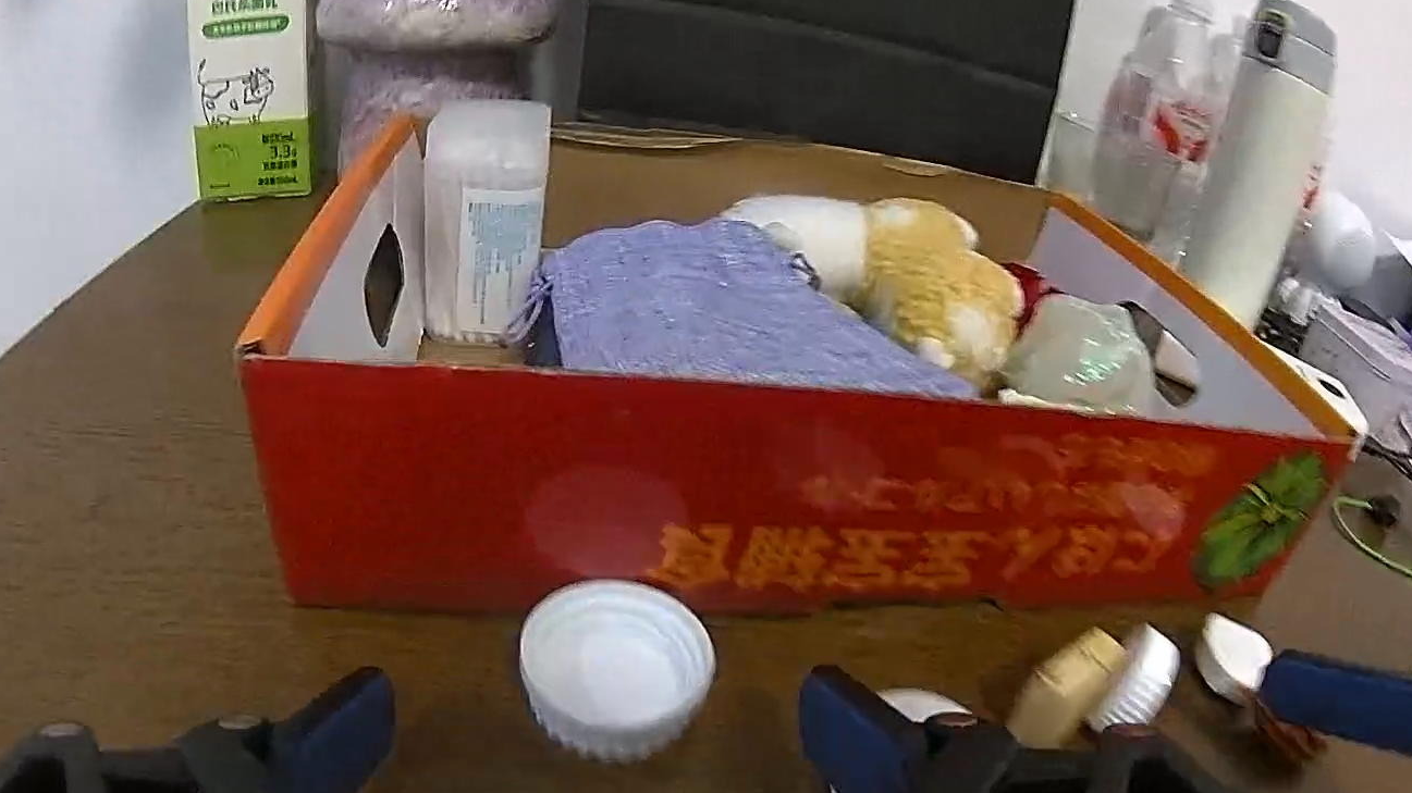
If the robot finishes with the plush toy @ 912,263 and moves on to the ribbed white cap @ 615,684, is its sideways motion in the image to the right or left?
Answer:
left
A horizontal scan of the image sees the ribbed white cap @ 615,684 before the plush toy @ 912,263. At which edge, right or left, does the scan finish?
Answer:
right
